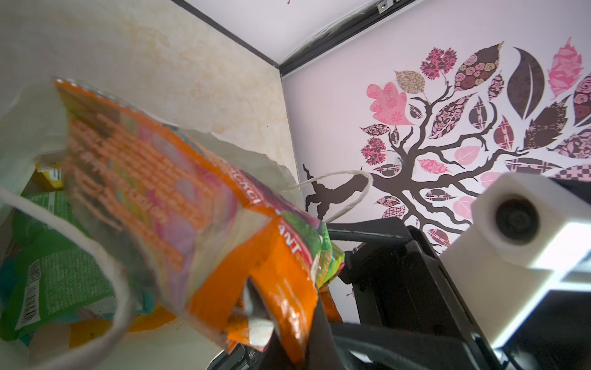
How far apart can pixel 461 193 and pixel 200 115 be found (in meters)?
0.70

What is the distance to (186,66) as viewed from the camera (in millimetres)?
462

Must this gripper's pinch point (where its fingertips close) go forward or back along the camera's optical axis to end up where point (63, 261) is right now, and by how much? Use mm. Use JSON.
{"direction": "forward", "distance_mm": 95}

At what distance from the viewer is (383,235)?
0.14 metres

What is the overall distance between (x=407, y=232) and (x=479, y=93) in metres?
0.61

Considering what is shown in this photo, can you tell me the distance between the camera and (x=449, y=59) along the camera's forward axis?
0.58 m

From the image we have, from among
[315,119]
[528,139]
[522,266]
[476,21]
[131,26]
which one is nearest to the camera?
[522,266]

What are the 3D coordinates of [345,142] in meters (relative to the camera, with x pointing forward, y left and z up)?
(0.739, -0.168, 0.114)

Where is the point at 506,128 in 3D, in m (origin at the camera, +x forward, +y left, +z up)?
(0.519, -0.524, 0.112)

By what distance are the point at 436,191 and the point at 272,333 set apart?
0.67 m

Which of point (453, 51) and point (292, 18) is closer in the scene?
point (453, 51)

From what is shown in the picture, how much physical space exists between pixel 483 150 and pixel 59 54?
0.87 meters

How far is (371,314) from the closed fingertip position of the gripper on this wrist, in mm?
93

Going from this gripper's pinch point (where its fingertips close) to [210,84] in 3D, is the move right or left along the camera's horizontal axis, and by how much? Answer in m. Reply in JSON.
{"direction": "left", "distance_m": 0.216}

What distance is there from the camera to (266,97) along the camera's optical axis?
0.69 meters

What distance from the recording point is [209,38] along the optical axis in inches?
20.91

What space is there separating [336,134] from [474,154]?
399 mm

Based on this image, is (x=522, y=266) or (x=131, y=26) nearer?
(x=522, y=266)

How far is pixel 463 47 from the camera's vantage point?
56.1cm

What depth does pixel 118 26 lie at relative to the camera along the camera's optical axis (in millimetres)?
362

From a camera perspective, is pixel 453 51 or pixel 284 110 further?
pixel 284 110

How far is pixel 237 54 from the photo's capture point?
61.0 cm

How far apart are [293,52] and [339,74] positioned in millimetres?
209

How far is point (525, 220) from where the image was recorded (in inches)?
3.76

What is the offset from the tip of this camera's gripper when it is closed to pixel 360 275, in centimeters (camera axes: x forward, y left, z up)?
(8.0, -5.3, -2.7)

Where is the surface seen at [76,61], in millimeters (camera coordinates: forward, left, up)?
(307, 331, 159)

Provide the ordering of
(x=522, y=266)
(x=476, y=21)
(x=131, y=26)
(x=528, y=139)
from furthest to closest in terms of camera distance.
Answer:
(x=476, y=21), (x=528, y=139), (x=131, y=26), (x=522, y=266)
